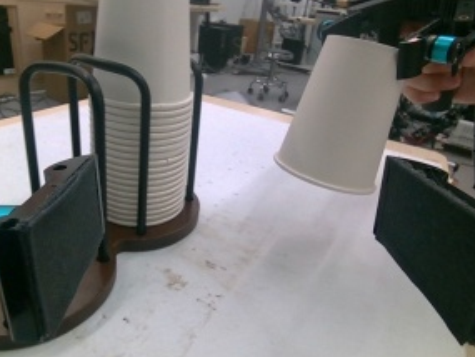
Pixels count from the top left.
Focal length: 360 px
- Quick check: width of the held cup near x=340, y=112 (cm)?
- Around 6.1 centimeters
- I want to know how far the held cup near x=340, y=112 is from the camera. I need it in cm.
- Around 23.5 centimeters
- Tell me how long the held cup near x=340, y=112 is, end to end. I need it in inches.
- Around 3.8 inches
